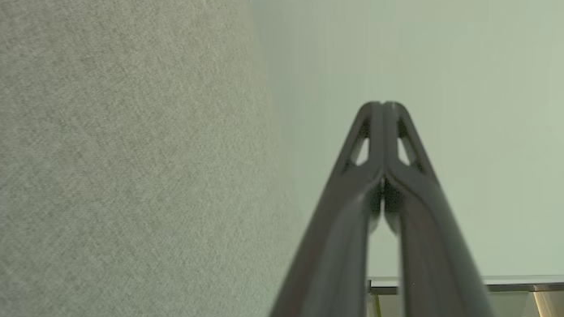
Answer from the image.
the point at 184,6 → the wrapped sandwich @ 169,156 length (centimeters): Not found.
pixel of the wall: 540,122
